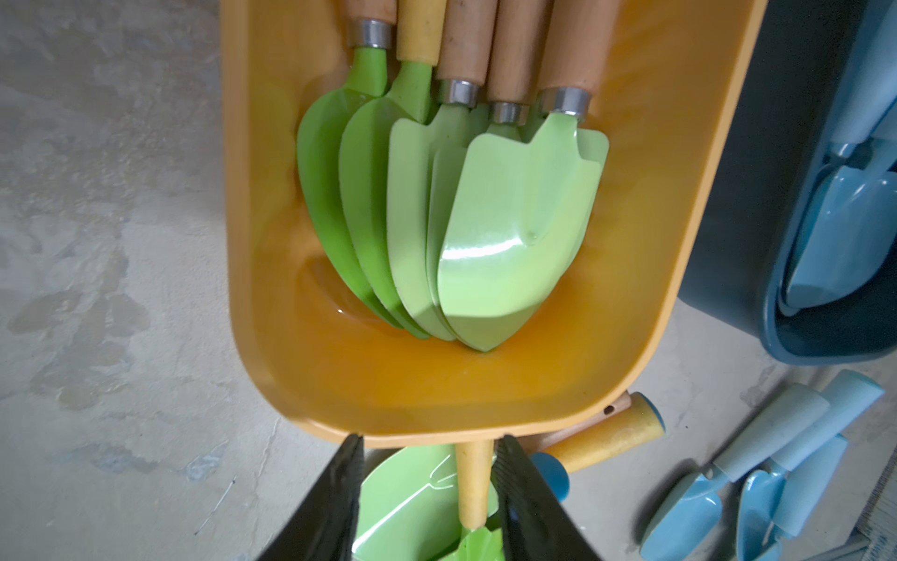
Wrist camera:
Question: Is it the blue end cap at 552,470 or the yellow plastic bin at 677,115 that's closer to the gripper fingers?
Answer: the blue end cap

